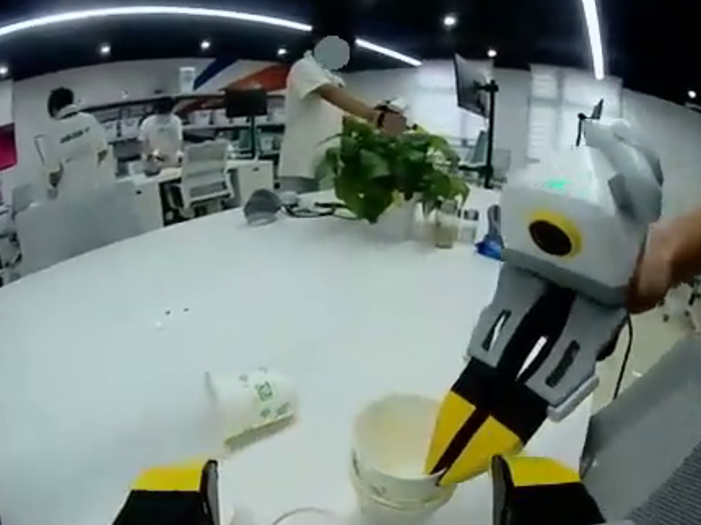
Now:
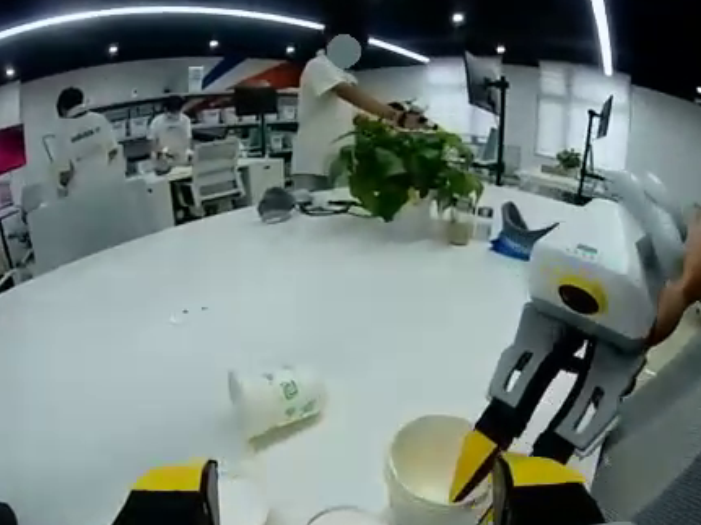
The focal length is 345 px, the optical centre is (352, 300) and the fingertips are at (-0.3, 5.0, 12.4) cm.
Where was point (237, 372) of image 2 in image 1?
[214, 373]
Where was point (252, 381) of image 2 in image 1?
[229, 382]
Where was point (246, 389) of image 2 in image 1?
[222, 390]
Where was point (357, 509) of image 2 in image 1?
[320, 511]
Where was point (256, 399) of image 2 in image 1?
[231, 400]
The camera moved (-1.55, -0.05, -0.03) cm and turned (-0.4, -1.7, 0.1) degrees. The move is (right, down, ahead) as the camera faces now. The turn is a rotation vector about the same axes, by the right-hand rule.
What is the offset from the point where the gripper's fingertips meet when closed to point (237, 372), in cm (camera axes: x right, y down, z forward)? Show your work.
In image 1: (214, 373)
Lens distortion: too large to triangulate
Estimated depth ≈ 30.9 cm
Right of the camera ≈ -10.9 cm
Down from the camera ≈ 6.9 cm
Offset = (right, down, depth) - fingertips = (-10.9, 6.9, 30.9) - (-0.3, 5.0, 12.4) = (-10.6, 1.9, 18.5) cm
Between the fingers? no
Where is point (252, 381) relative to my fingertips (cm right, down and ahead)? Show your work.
In image 1: (229, 382)
Lens distortion: too large to triangulate
Estimated depth ≈ 30.3 cm
Right of the camera ≈ -9.2 cm
Down from the camera ≈ 7.5 cm
Offset = (right, down, depth) - fingertips = (-9.2, 7.5, 30.3) - (-0.3, 5.0, 12.4) = (-8.9, 2.5, 17.9) cm
Between the fingers? no
